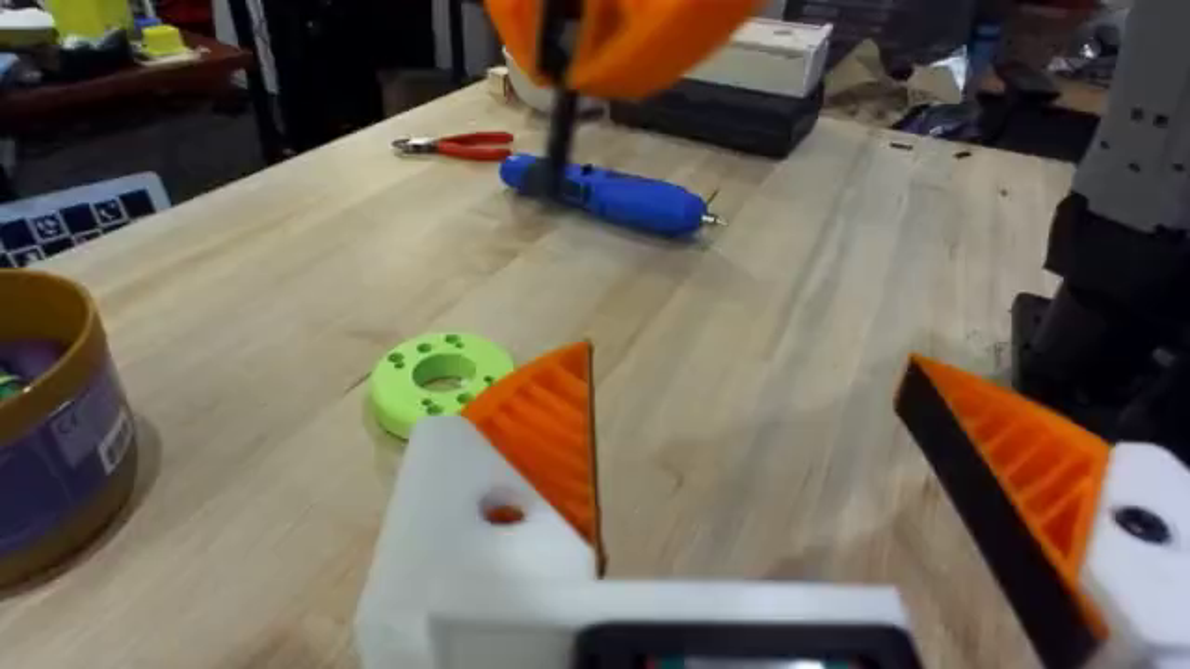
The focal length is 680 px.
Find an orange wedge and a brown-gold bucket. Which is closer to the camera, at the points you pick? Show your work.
Orange wedge: pixel (549, 437), depth ≈ 16.0 cm
Brown-gold bucket: pixel (47, 446), depth ≈ 28.4 cm
Compare the depths: 16.0 < 28.4
Closer to the camera: orange wedge
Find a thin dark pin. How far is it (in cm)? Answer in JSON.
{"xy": [560, 119], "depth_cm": 11.4}
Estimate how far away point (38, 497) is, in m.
0.29
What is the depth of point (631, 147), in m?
0.79
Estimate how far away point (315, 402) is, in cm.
41.6
